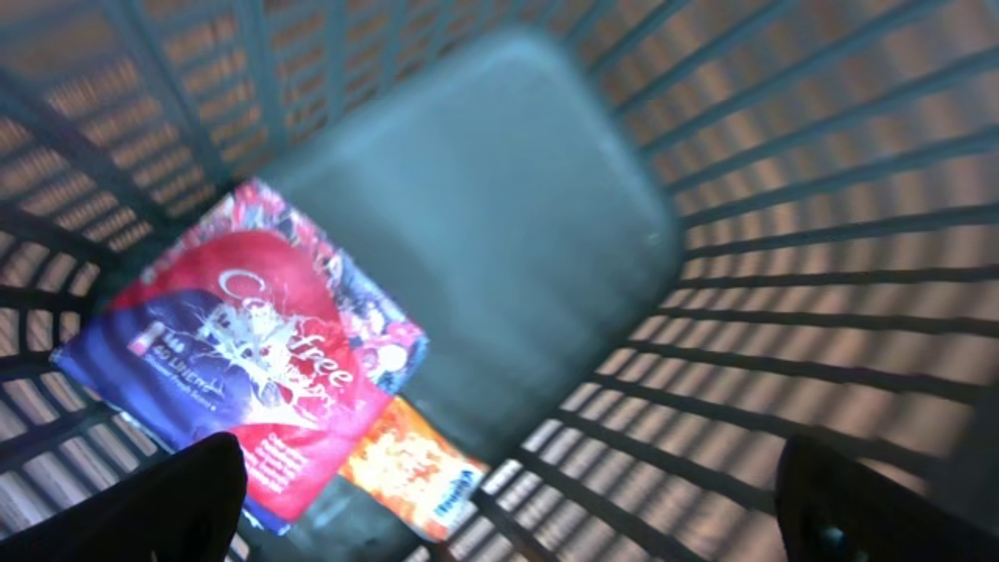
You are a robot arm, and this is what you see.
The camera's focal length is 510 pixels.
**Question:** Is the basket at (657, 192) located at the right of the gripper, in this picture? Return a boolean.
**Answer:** true

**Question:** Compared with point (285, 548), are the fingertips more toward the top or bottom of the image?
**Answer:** The fingertips are nearer the top of the image than point (285, 548).

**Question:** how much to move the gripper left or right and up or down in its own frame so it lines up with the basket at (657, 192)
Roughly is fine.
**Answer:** In the tool frame, pointing the fingers straight at the basket at (657, 192) calls for a shift of 0.12 meters to the right and 0.04 meters down.

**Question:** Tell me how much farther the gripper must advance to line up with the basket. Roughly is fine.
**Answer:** Roughly 0.31 meters ahead of the tips.

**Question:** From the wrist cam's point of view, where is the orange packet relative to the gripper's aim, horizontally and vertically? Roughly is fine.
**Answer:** Slide 0.05 meters to the left and 0.15 meters down.

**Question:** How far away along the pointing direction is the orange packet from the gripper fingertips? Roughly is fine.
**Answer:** It's 0.14 meters.

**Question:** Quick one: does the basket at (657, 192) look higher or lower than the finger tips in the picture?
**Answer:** The basket at (657, 192) is higher in the picture.

